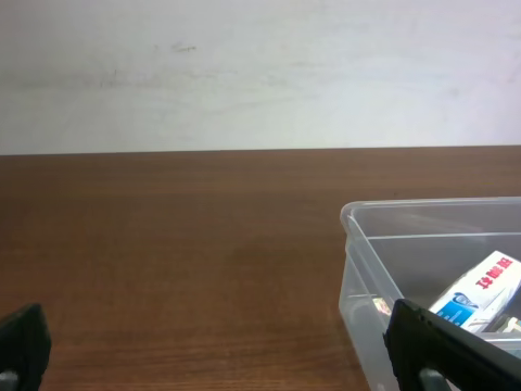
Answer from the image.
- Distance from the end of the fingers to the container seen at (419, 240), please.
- 10.1 inches
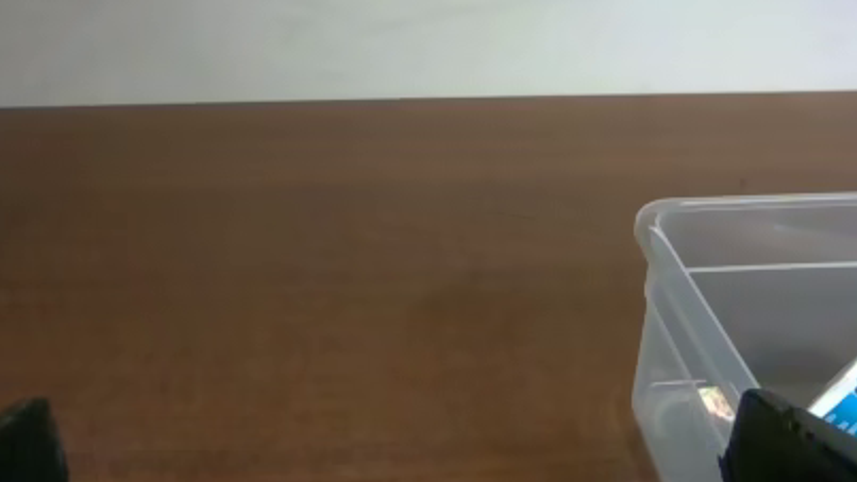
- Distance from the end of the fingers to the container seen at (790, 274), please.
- 10.2 inches
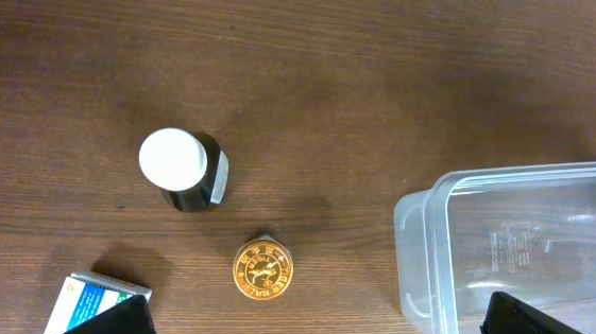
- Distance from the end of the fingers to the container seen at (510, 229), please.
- 11.2 inches
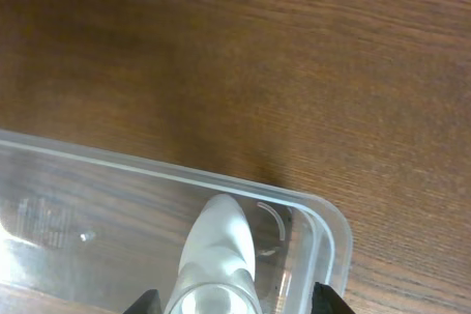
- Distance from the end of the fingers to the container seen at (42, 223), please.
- 8.5 inches
